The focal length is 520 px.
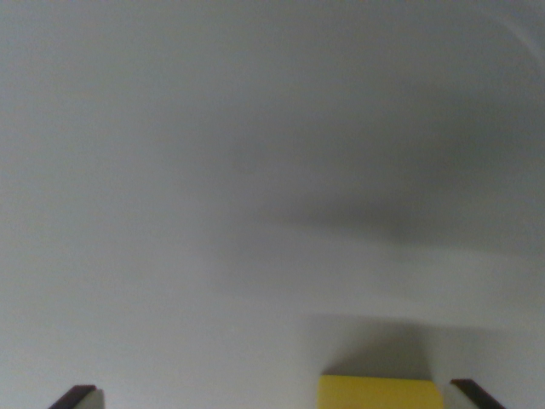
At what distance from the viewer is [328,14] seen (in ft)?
0.643

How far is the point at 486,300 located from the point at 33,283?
0.178 metres

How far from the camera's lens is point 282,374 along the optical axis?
8.08 inches

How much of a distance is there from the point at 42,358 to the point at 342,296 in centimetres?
12.4

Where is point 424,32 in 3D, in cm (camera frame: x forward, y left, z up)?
(19.3, -5.5, 6.5)

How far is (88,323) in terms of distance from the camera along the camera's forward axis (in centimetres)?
21.1

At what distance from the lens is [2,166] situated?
0.210 meters

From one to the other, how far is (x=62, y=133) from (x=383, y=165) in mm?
126

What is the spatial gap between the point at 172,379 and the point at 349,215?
9.6 centimetres

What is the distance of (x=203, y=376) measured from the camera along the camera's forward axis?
208 mm

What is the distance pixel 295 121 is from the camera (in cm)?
19.9

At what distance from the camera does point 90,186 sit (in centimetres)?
20.8

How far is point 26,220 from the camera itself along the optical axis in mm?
211

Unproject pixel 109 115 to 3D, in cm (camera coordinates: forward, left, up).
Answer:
(20.5, 6.5, 3.7)

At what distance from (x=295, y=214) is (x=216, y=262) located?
1.44 inches

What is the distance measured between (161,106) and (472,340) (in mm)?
149

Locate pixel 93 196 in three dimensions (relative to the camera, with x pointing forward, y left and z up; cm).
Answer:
(20.8, 7.3, 0.5)

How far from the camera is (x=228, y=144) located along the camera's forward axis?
0.202 m
